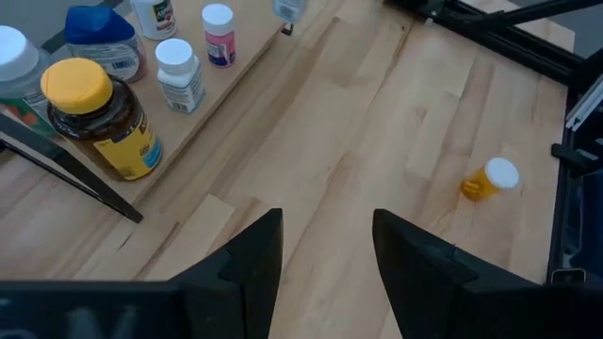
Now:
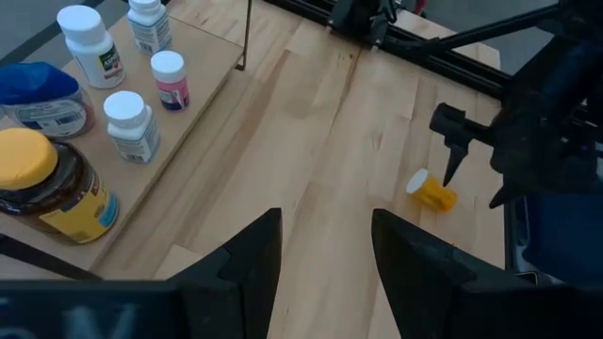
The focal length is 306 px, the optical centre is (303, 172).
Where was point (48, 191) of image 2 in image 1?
[101, 121]
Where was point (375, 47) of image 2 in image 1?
[430, 20]
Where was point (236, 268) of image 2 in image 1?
on the gripper
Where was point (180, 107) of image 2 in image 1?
[225, 63]
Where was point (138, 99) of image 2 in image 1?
[187, 47]
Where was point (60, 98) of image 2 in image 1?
[118, 42]
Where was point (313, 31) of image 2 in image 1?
[366, 0]
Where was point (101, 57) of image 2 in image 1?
[155, 7]
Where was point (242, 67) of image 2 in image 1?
[289, 31]
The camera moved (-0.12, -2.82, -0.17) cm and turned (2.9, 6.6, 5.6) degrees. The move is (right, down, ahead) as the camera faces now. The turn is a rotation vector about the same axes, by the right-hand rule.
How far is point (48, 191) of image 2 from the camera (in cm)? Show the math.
Match in image 1: (101, 121)
Lens distortion: small
With the camera's turn undone = (101, 121) rotated by (-2.9, -6.6, -5.6) degrees = (44, 156)
Parallax in y = 156 - 191 = -35 px
Pixels from centre = 156 - 172 = -16 px
Depth = (focal length × move down - pixels from centre × move ahead) / parallax = (306 × (-2.82) - (-16) × (-0.17)) / (-35) = (-862.92 - 2.72) / (-35) = -865.64 / (-35) = 24.7 cm
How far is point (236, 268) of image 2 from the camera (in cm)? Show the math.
Match in image 1: it moves with the camera, so can't triangulate
Estimated depth ≈ 6.4 cm
